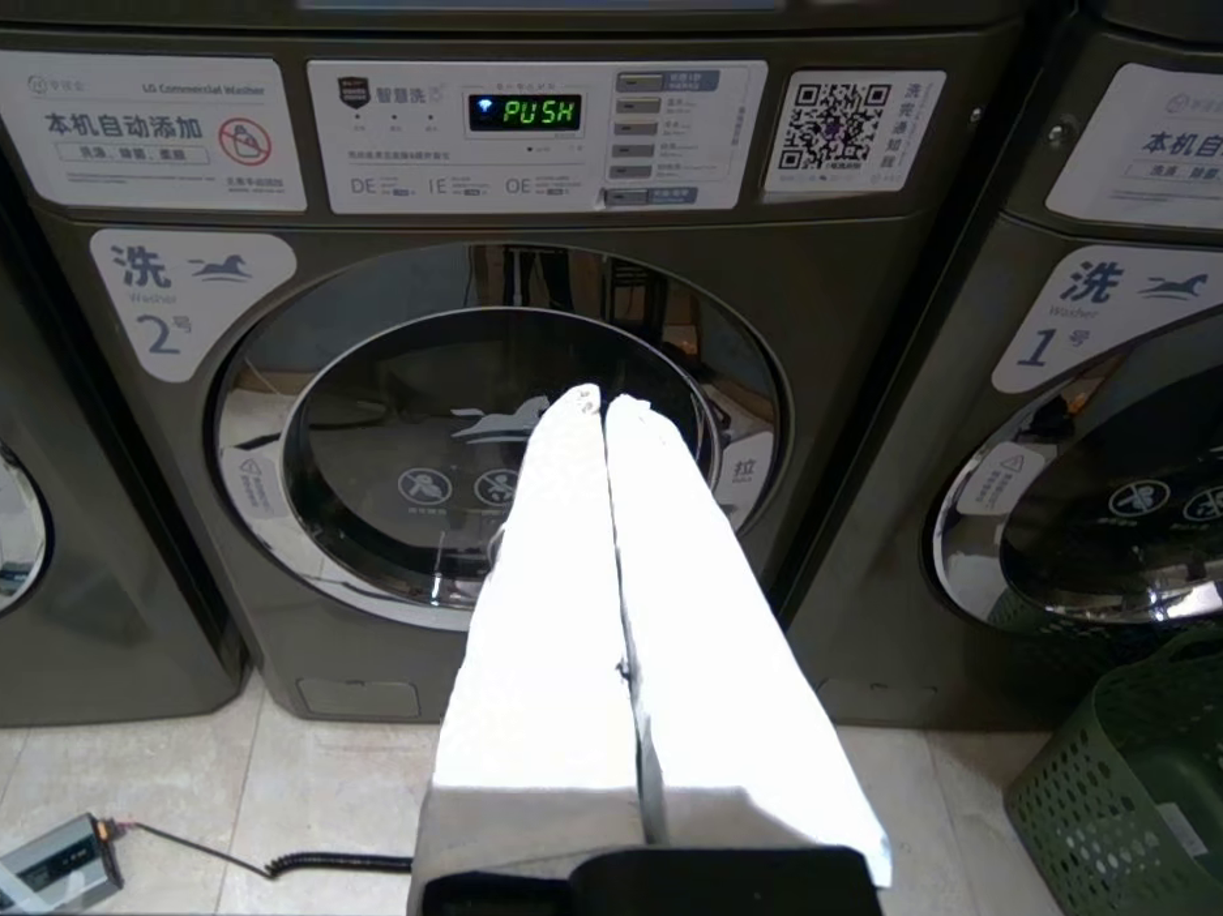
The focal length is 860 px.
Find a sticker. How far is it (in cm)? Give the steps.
Location: (139, 131)
Endpoints: (3, 125), (291, 138)
Apparent span = sqrt((291 - 3)^2 + (138 - 125)^2) = 288 px
Actual span ≈ 18.2 cm
Distance = focal length * actual span / apparent span = 860 * 18.2 / 288 = 54.3 cm
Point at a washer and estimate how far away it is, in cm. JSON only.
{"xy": [525, 393], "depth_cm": 75.9}
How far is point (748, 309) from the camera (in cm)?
68.3
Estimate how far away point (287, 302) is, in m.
0.652
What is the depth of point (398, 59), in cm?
50.5
